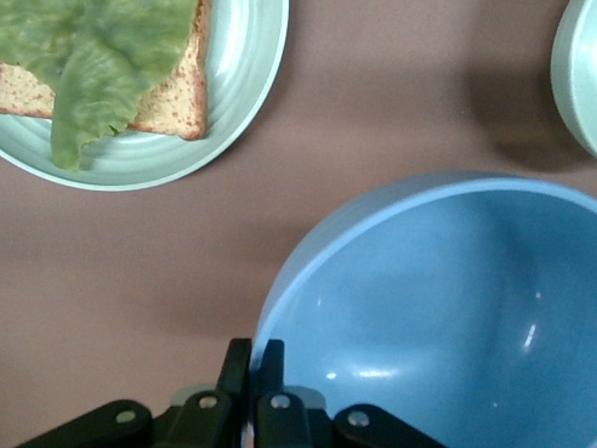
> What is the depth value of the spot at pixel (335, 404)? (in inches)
The camera is 7.8 inches from the spot at pixel (335, 404).
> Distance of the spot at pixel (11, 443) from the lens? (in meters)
Roughly 0.352 meters.
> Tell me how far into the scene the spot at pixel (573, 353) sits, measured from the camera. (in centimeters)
That's 17.8 centimeters.
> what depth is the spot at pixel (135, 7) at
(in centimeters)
The camera is 22.3 centimeters from the spot at pixel (135, 7).
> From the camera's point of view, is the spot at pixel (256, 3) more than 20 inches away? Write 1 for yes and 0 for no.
0
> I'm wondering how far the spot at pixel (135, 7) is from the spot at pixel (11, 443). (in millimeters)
I'd say 330 millimeters.
